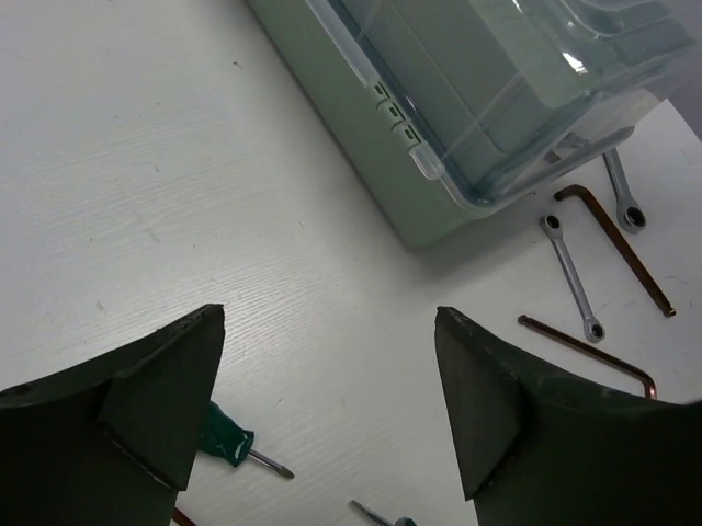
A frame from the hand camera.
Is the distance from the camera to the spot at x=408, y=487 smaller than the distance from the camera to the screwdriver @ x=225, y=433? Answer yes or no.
No.

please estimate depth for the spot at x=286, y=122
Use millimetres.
405 mm.

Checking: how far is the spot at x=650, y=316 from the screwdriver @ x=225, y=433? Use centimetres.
44.7 cm.

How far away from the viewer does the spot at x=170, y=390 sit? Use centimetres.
10.6 cm.

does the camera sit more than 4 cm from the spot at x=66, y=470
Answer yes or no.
Yes.

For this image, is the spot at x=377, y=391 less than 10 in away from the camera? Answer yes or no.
No.

